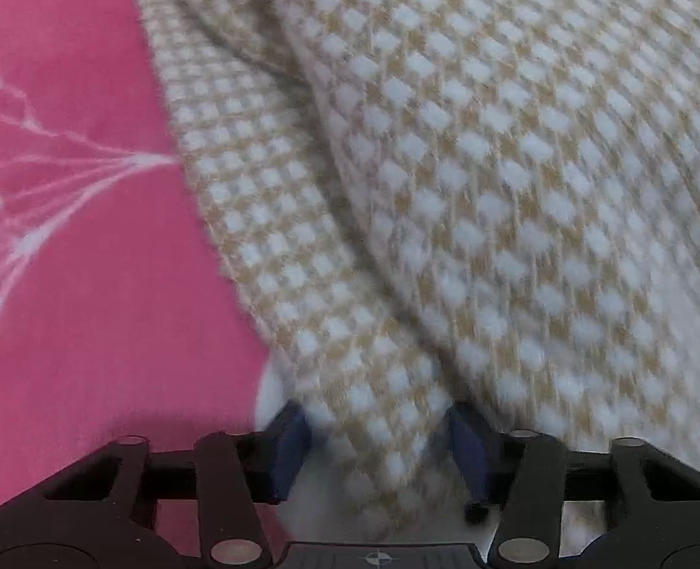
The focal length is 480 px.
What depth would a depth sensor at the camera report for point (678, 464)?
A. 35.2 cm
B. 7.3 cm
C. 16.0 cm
B. 7.3 cm
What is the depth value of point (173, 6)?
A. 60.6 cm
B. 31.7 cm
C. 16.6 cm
C. 16.6 cm
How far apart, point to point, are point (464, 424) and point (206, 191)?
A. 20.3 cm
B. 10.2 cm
B. 10.2 cm
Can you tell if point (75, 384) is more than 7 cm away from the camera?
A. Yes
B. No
A. Yes
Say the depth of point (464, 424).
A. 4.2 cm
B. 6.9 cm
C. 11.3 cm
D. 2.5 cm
C. 11.3 cm
